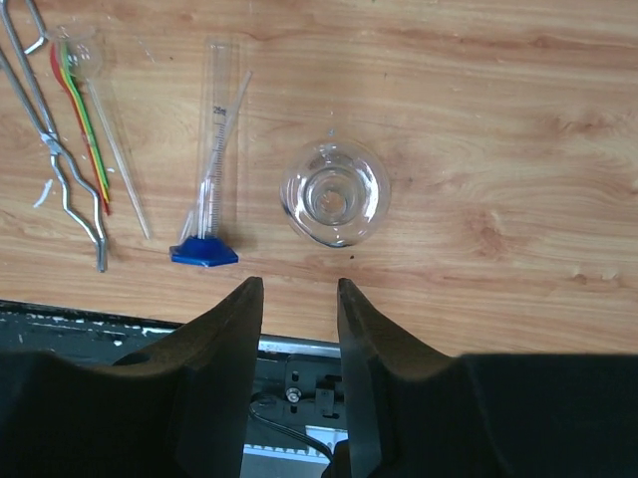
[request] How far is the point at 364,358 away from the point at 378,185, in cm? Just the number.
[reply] 24.9
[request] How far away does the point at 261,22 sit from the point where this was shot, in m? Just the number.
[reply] 0.292
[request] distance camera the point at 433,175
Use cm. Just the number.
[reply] 30.7
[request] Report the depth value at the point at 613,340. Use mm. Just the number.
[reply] 326
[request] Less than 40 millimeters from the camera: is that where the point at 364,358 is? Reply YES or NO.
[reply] NO
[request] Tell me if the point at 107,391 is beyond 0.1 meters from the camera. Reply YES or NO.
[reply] NO
